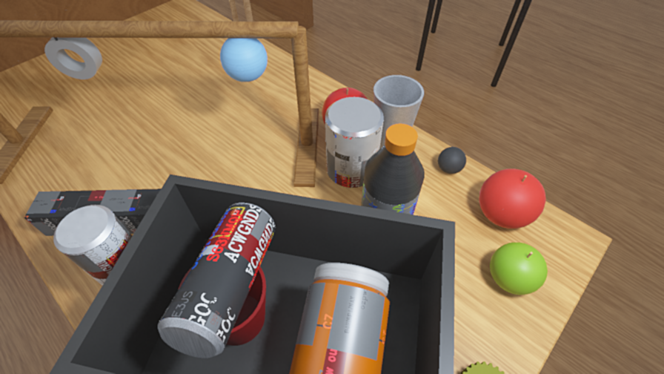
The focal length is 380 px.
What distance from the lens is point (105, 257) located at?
1.162ft

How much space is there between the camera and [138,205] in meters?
0.468

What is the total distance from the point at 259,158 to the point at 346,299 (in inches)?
12.55

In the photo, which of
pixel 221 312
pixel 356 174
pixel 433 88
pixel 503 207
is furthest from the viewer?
pixel 433 88

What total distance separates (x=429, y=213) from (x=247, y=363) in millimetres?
294

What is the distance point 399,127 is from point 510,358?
10.80 inches

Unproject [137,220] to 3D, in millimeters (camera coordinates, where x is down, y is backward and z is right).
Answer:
(41, -470, -244)

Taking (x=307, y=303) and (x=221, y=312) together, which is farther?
(x=307, y=303)

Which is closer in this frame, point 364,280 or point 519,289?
point 364,280

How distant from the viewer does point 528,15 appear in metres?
2.268

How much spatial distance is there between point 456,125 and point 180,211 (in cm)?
150.3

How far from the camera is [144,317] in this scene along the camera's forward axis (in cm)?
38.0

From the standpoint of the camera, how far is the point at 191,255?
458 millimetres

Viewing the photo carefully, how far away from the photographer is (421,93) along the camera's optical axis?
49.9 cm

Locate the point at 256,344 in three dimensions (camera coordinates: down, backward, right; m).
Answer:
(0.171, -0.408, -0.083)

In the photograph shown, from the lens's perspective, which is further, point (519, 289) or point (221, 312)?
point (519, 289)

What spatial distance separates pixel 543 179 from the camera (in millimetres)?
1506

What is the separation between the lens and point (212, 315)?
0.281 m

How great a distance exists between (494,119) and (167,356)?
1682 mm

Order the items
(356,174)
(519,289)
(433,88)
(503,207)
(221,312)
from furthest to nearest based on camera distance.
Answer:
(433,88)
(356,174)
(503,207)
(519,289)
(221,312)

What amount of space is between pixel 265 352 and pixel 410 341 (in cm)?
15.8

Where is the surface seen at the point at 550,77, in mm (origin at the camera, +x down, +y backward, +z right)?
(-554, -1904, 1107)

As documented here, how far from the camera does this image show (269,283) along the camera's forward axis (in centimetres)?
45.0
